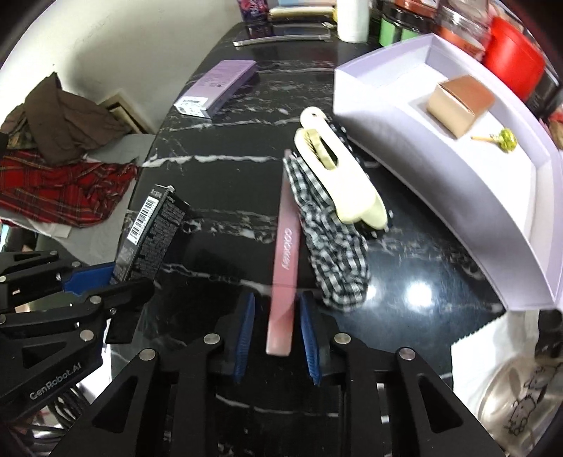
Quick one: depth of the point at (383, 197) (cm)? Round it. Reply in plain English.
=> The point at (383, 197) is at a depth of 14cm.
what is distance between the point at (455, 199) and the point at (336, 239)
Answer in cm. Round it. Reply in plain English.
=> Measured in 3D, the distance from the point at (455, 199) to the point at (336, 239) is 8cm.
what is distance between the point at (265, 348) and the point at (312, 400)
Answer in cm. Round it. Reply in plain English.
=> The point at (265, 348) and the point at (312, 400) are 5cm apart.
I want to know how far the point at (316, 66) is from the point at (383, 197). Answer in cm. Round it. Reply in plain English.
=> From the point at (316, 66) to the point at (383, 197) it is 17cm.
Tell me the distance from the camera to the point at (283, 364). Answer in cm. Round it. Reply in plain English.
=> In camera coordinates, the point at (283, 364) has a depth of 12cm.
